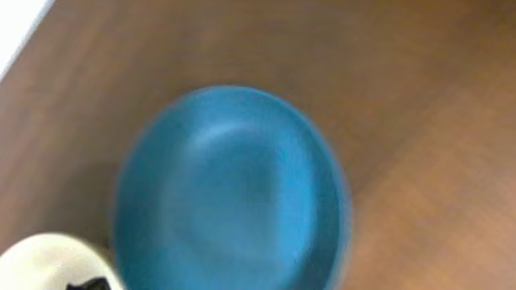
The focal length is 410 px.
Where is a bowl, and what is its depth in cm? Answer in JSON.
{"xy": [231, 235], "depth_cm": 35.2}
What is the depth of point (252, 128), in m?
0.35
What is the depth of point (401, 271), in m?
0.30
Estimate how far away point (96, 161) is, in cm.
41.6
